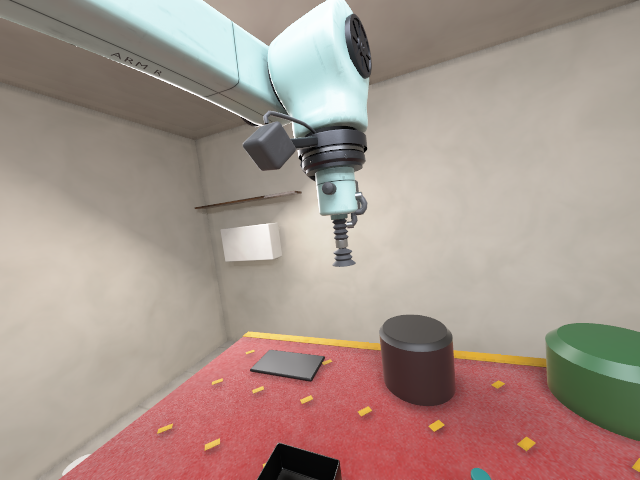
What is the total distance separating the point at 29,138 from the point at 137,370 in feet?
6.147

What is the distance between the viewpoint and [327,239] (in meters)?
2.301

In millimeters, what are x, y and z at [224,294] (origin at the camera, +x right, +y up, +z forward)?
(-1167, -666, 2886)

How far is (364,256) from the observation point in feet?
7.186

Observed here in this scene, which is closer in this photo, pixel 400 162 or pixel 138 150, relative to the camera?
pixel 400 162

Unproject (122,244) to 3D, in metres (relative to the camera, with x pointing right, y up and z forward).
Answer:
(-1.661, -0.038, 1.985)

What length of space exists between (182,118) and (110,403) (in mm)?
2441

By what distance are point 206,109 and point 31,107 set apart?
1076mm

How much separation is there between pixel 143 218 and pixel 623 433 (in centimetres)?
295.2

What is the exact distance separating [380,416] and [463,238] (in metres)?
1.563

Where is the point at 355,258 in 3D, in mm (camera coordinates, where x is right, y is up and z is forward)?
(334, -174, 2224)

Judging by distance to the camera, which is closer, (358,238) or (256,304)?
(358,238)

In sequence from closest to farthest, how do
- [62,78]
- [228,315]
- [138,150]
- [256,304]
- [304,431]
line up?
[304,431] → [62,78] → [138,150] → [256,304] → [228,315]

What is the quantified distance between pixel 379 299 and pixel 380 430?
4.932ft

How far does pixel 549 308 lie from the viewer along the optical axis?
1740 millimetres

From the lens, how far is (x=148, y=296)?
2.146 m

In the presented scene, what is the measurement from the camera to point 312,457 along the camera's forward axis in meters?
0.612

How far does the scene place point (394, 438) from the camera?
2.313 ft

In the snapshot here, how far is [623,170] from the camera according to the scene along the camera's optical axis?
1506 mm

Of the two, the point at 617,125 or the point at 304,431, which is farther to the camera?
the point at 617,125

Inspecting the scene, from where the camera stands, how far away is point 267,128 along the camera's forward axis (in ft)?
0.512

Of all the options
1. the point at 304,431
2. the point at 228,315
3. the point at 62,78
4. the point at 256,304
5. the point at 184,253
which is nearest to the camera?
the point at 304,431

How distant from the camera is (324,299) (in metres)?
2.400
